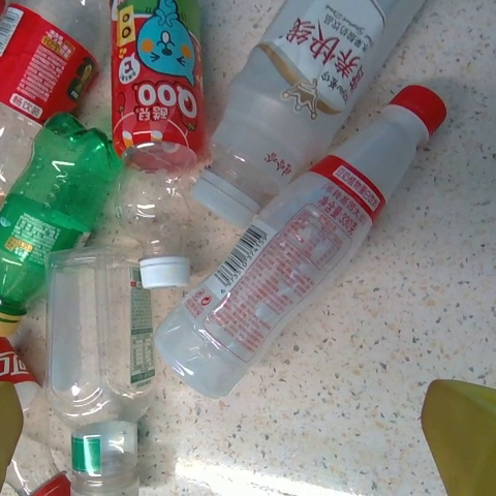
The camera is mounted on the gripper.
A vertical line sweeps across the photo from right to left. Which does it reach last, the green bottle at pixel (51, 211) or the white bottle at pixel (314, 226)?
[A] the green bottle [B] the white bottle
[A] the green bottle
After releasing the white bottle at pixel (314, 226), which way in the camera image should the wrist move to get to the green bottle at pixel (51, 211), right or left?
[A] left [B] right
[A] left
